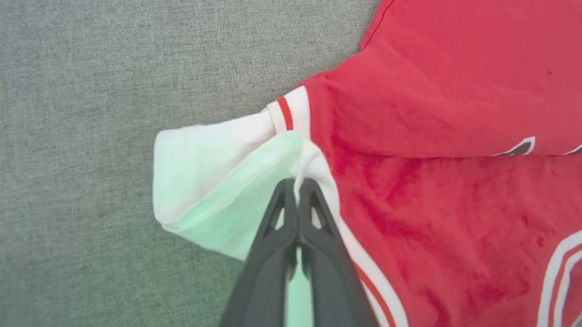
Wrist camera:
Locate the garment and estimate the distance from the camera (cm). (469, 107), 13.4 cm
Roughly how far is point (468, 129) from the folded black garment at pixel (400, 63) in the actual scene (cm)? Not visible.
